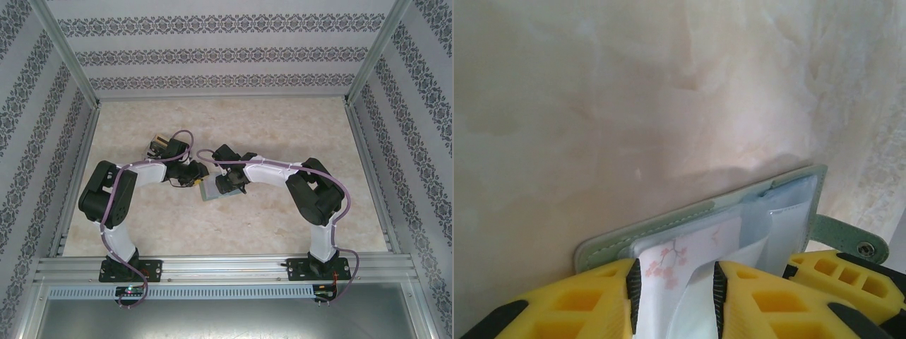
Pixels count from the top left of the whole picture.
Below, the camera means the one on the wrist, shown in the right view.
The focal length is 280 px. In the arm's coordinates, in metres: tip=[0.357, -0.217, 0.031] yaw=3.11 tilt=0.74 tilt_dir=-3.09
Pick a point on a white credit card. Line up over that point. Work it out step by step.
White credit card: pixel (687, 251)
Where the gripper would land: (655, 255)
Error right in the image ≈ 0.015 m
Error up in the image ≈ -0.006 m
Image right, in the arm's axes = (cos(yaw), sin(yaw)) = (cos(3.11), sin(3.11)) = (-1.000, 0.032)
Image up, in the arm's axes = (-sin(yaw), cos(yaw)) = (-0.032, -1.000)
Move = error right * image right + error up * image up = 0.015 * (-1.000, 0.032) + (-0.006) * (-0.032, -1.000) = (-0.015, 0.006) m
New position = tip + move = (0.357, -0.217) + (-0.015, 0.006) = (0.342, -0.211) m
Length of the move = sqrt((-0.015)^2 + 0.006^2) = 0.016 m
Lined up to begin with (within 0.02 m)? 0.016 < 0.02, so yes
